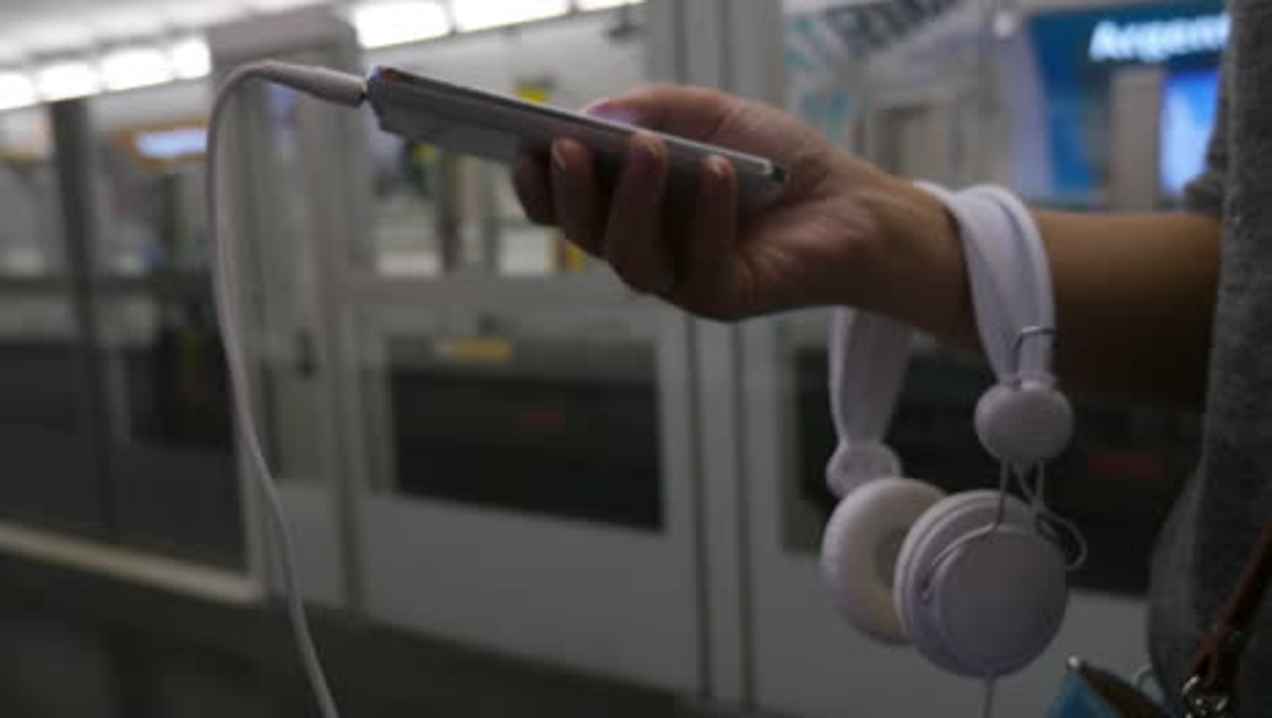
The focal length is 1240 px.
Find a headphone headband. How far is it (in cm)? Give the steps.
Position in the image: (996, 322)
Edge pixels: (827, 480), (1036, 227)
Apparent size = √((1036 − 827)² + (480 − 227)²) = 328 px
Real size ≈ 12.2 cm
Distance from the camera = focal length × real size / apparent size = 1240 × 12.2 / 328 = 46.1 cm
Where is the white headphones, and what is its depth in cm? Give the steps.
Position in the image: (920, 528)
Edge pixels: (936, 659), (979, 191)
Apparent size = √((979 − 936)² + (659 − 191)²) = 470 px
Real size ≈ 17.0 cm
Distance from the camera = focal length × real size / apparent size = 1240 × 17.0 / 470 = 44.9 cm
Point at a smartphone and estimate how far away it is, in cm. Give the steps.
Position in the image: (542, 129)
Edge pixels: (368, 96), (781, 183)
Apparent size = √((781 − 368)² + (183 − 96)²) = 422 px
Real size ≈ 14.1 cm
Distance from the camera = focal length × real size / apparent size = 1240 × 14.1 / 422 = 41.4 cm
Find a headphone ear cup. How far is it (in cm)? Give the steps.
Position in the image: (979, 586)
Edge pixels: (952, 499), (1007, 673)
Apparent size = √((1007 − 952)² + (673 − 499)²) = 182 px
Real size ≈ 6.5 cm
Distance from the camera = focal length × real size / apparent size = 1240 × 6.5 / 182 = 44.3 cm
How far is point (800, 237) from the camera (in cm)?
48.9
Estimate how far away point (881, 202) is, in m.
0.499
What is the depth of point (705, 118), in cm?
52.0
